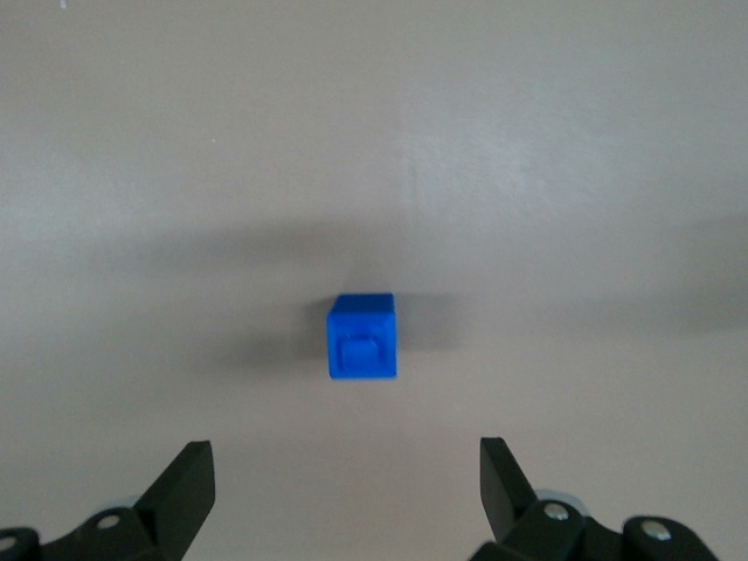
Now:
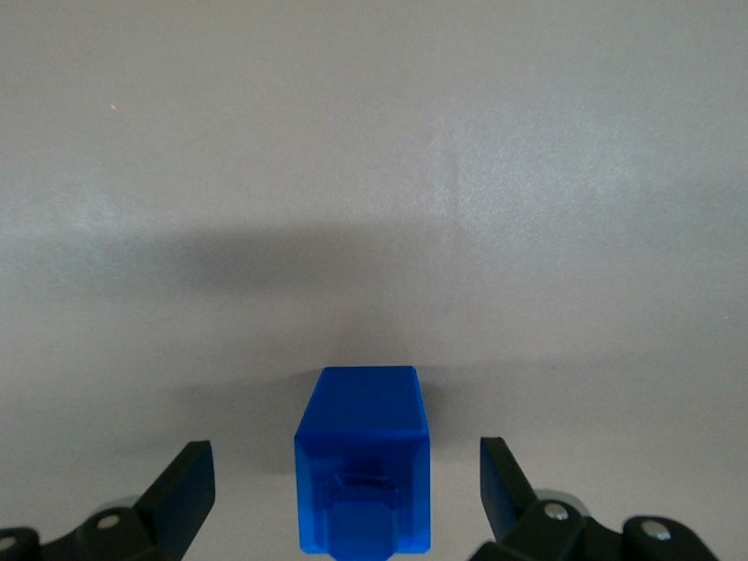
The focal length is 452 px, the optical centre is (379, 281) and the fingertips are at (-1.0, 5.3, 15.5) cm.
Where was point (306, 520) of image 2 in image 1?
[333, 356]
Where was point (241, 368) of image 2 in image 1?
[286, 296]
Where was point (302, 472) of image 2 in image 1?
[329, 335]
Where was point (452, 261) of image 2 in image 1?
[414, 230]
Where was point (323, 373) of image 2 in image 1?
[338, 298]
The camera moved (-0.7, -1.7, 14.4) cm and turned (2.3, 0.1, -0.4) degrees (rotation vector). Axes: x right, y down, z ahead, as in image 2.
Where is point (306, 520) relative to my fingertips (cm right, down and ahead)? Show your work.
Same point in image 1: (333, 356)
Lens distortion: small
With the camera's turn undone = (333, 356) rotated by (-2.3, -0.1, 0.4) degrees = (331, 374)
Disparity in y = 374 - 520 = -146 px
Pixels from centre = 374 - 281 = 93 px
Depth = (focal length * move down - pixels from centre * move ahead) / disparity = (452 * (-1.7) - 93 * 14.4) / (-146) = (-768.4 - 1339.2) / (-146) = -2107.6 / (-146) = 14.4 cm
Right of the camera = (x - centre x) * depth / focal length = (306 - 379) * 14.4 / 452 = -2.3 cm
Down from the camera = (y - centre y) * depth / focal length = (520 - 281) * 14.4 / 452 = 7.6 cm
Offset = (right, down, depth) - fingertips = (-2.3, 7.6, 14.4) - (-1.0, 5.3, 15.5) = (-1.3, 2.3, -1.1) cm
If I closed now, would that point be between the fingertips? no
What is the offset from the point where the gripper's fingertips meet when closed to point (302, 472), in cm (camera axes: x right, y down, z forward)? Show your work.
Same point in image 1: (329, 335)
Lens distortion: small
With the camera's turn undone = (329, 335) rotated by (-2.3, -0.1, 0.4) degrees = (327, 353)
Disparity in y = 353 - 472 = -119 px
Pixels from centre = 353 - 281 = 72 px
Depth = (focal length * move down - pixels from centre * move ahead) / disparity = (452 * (-1.7) - 72 * 14.4) / (-119) = (-768.4 - 1036.8) / (-119) = -1805.2 / (-119) = 15.2 cm
Right of the camera = (x - centre x) * depth / focal length = (302 - 379) * 15.2 / 452 = -2.6 cm
Down from the camera = (y - centre y) * depth / focal length = (472 - 281) * 15.2 / 452 = 6.4 cm
Offset = (right, down, depth) - fingertips = (-2.6, 6.4, 15.2) - (-1.0, 5.3, 15.5) = (-1.6, 1.1, -0.3) cm
If I closed now, would that point be between the fingertips? maybe
